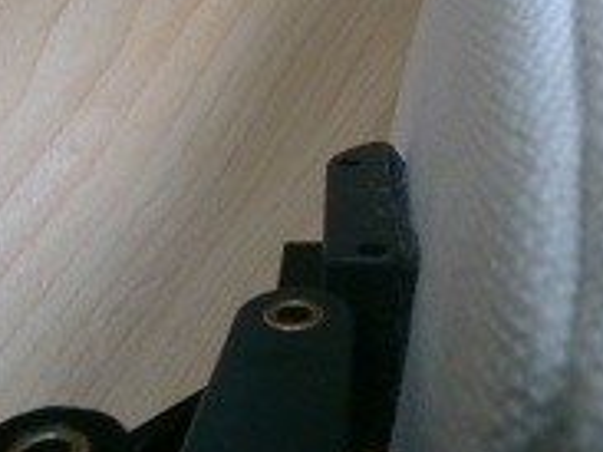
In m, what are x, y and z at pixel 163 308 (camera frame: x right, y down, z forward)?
(-0.028, 0.017, 0.152)

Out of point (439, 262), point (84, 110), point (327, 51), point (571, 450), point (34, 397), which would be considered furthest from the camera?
point (327, 51)

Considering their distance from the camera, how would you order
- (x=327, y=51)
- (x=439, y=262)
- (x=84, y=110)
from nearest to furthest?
1. (x=439, y=262)
2. (x=84, y=110)
3. (x=327, y=51)

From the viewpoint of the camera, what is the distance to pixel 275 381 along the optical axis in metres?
0.070

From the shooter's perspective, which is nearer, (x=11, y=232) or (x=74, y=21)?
(x=11, y=232)

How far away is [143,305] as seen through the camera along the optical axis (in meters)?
0.152

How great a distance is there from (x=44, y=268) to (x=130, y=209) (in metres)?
0.022

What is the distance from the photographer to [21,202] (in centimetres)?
15.7

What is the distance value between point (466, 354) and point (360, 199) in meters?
0.035

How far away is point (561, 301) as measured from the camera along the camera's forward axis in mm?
64

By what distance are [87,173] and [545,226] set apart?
4.75 inches

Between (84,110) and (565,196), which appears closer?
(565,196)

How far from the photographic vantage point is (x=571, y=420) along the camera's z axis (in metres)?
0.061

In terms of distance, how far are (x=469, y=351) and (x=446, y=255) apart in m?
0.014

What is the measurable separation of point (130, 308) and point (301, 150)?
0.058 metres

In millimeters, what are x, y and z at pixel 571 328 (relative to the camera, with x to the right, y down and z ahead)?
(25, 9, 63)

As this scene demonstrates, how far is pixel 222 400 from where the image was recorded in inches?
2.64

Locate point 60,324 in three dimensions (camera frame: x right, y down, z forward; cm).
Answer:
(-4.7, 2.0, 14.6)

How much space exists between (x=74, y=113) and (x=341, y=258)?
0.345 ft

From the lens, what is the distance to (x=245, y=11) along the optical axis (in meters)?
0.200

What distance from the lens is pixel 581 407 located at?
0.198 ft

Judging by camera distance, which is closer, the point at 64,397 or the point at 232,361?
the point at 232,361

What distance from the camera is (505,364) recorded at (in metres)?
0.066
